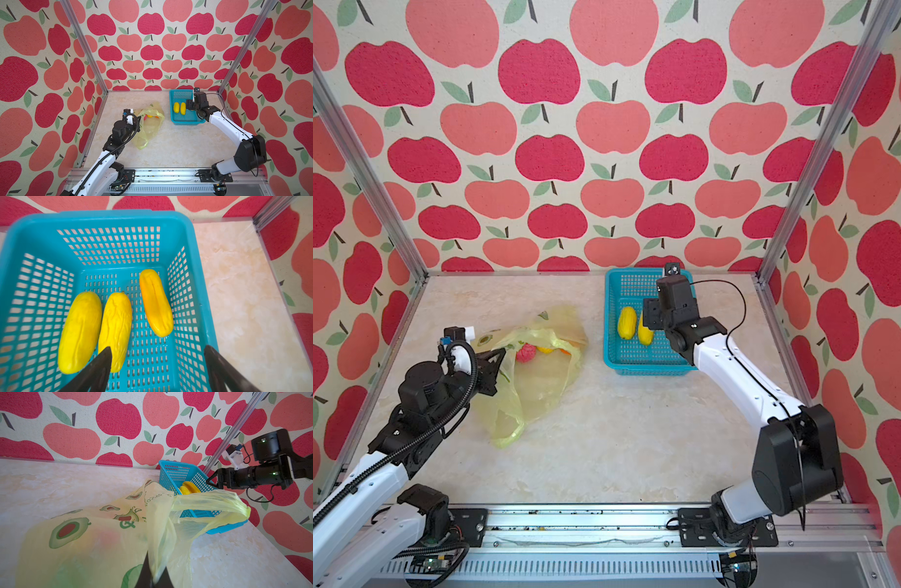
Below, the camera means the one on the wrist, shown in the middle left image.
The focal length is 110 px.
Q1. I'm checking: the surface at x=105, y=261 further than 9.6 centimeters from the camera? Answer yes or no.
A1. yes

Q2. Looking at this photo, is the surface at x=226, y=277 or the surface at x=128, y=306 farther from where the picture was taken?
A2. the surface at x=226, y=277

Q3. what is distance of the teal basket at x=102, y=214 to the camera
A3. 16.0 centimeters

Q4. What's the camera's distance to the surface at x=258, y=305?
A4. 25.8 centimeters

